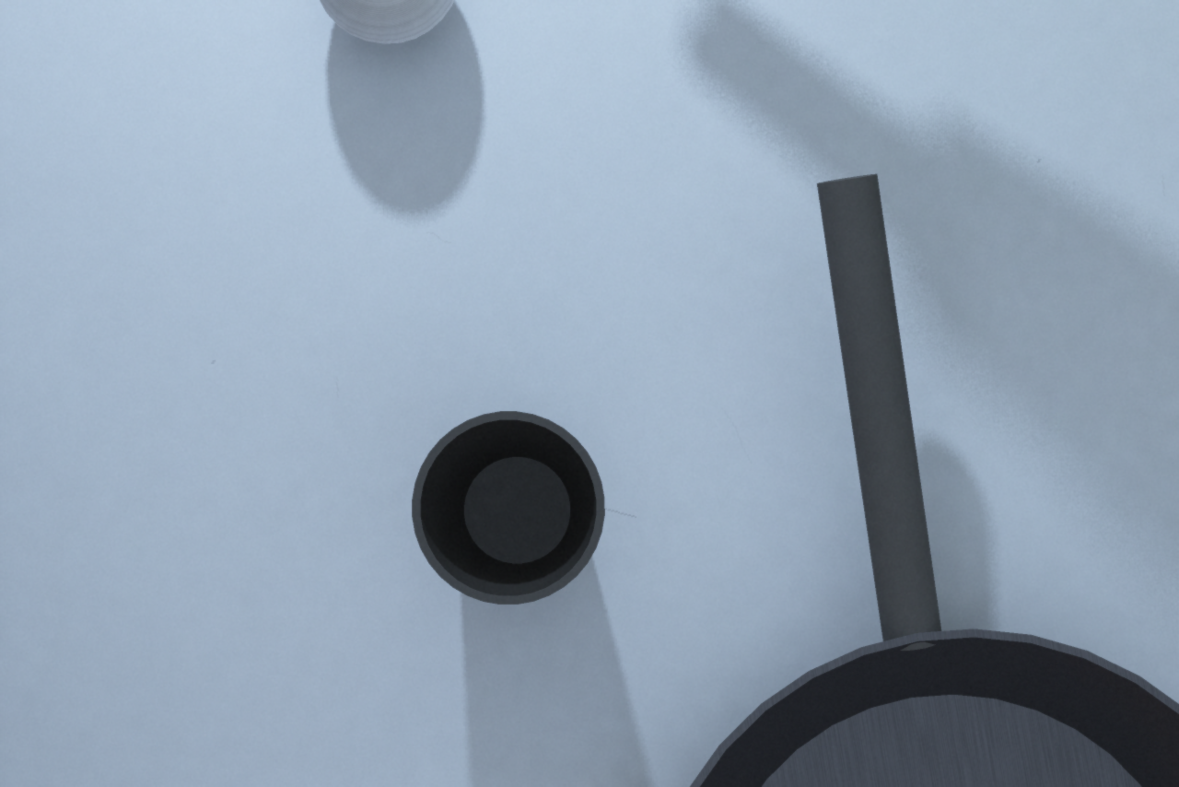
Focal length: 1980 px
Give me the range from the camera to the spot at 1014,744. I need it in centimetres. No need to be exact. Approximately 76 centimetres.
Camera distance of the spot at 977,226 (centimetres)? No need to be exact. Looks like 77 centimetres.
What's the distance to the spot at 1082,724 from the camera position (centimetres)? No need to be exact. About 75 centimetres.
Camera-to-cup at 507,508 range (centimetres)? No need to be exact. Somewhere near 76 centimetres.
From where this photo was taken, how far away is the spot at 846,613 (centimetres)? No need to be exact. Depth: 76 centimetres.
